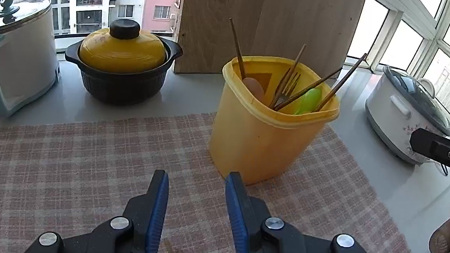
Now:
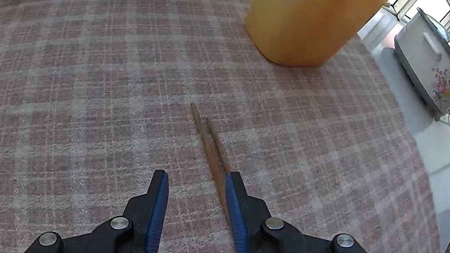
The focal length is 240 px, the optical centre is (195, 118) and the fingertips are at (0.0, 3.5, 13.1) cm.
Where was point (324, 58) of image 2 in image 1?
[283, 167]
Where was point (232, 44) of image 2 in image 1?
[197, 176]
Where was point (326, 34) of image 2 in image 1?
[277, 159]
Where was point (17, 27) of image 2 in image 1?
[17, 166]
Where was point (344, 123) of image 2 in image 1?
[304, 224]
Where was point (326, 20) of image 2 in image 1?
[273, 148]
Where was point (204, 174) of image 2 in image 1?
out of view
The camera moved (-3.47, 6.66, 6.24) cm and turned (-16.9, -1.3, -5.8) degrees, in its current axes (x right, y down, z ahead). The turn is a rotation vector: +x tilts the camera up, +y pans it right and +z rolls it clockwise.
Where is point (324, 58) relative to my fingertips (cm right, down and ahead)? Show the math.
In image 1: (283, 167)
Lens distortion: too large to triangulate
Depth by eye ≈ 27.2 cm
Right of the camera ≈ 16.7 cm
Down from the camera ≈ -7.7 cm
Offset = (right, down, depth) - fingertips = (16.7, -7.7, 27.2) - (0.0, 3.5, 13.1) = (16.7, -11.2, 14.1) cm
Between the fingers? no
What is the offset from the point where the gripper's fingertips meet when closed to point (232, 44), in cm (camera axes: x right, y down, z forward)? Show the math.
In image 1: (197, 176)
Lens distortion: too large to triangulate
Depth by eye ≈ 26.3 cm
Right of the camera ≈ 4.2 cm
Down from the camera ≈ -8.4 cm
Offset = (right, down, depth) - fingertips = (4.2, -8.4, 26.3) - (0.0, 3.5, 13.1) = (4.2, -11.9, 13.2) cm
Between the fingers? no
